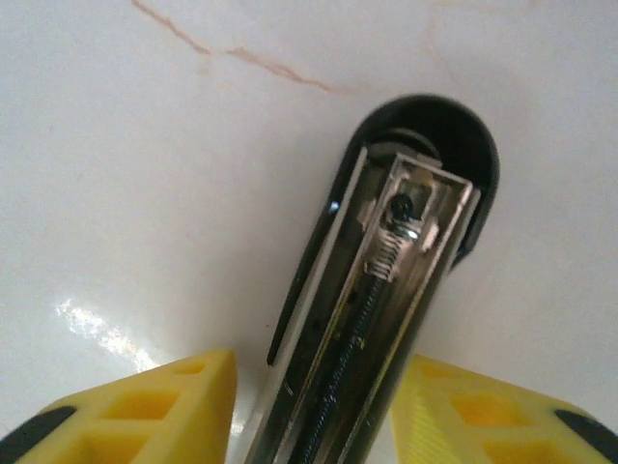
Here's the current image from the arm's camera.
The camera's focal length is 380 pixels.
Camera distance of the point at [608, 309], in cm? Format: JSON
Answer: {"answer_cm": 9.4}
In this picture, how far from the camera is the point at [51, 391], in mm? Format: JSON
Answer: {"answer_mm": 102}
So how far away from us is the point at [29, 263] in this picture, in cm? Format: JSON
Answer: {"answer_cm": 9.6}
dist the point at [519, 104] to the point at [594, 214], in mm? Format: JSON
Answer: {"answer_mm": 32}
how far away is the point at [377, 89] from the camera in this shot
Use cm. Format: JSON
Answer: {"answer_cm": 8.8}
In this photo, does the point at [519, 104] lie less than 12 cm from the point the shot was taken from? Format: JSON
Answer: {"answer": true}
